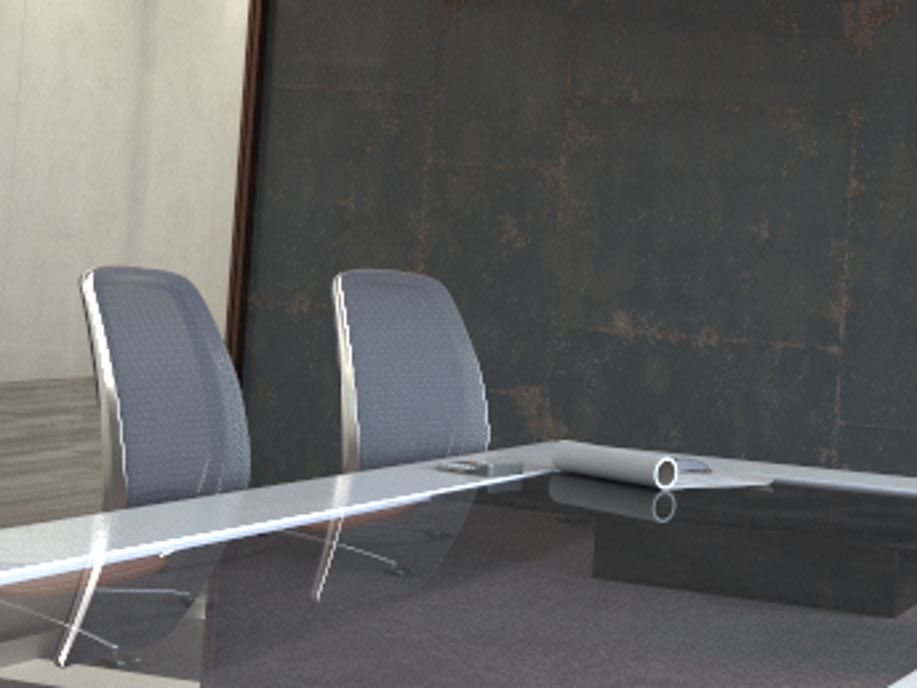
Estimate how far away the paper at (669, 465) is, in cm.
541.8
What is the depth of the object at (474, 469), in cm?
527.1
